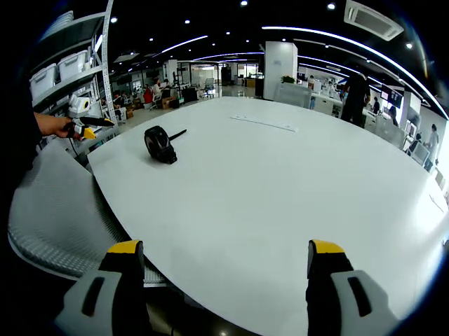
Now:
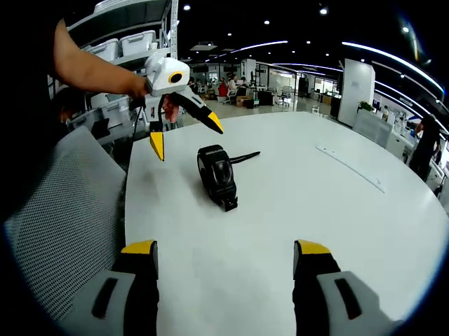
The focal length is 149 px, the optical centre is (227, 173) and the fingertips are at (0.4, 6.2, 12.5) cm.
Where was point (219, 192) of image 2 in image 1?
[164, 152]
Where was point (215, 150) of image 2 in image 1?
[156, 128]
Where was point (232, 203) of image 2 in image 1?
[173, 156]
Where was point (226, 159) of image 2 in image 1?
[164, 132]
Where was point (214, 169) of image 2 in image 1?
[157, 138]
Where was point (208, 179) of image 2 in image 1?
[154, 147]
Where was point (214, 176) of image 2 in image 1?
[158, 143]
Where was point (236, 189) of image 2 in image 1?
[173, 148]
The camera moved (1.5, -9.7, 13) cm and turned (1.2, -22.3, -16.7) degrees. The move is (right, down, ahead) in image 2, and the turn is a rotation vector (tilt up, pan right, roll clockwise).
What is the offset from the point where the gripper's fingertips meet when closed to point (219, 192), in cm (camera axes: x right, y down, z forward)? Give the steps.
Same point in image 1: (164, 152)
Lens distortion: too large to triangulate
Depth ~ 23.8 cm
Right of the camera ~ -1.2 cm
Down from the camera ~ 3.2 cm
From the fingertips = (right, down, depth) - fingertips = (-1.2, 3.2, 23.8) - (0.4, 6.2, 12.5) = (-1.6, -3.0, 11.3) cm
Is that point where the fingertips would close? no
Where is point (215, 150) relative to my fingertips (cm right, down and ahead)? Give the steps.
Same point in image 1: (156, 128)
Lens distortion: too large to triangulate
Depth ~ 24.1 cm
Right of the camera = (x - centre x) * depth / focal length = (215 - 227) * 24.1 / 149 = -1.9 cm
Down from the camera = (y - centre y) * depth / focal length = (150 - 173) * 24.1 / 149 = -3.7 cm
From the fingertips = (right, down, depth) - fingertips = (-1.9, -3.7, 24.1) - (0.4, 6.2, 12.5) = (-2.3, -9.9, 11.6) cm
Is that point where the fingertips would close? no
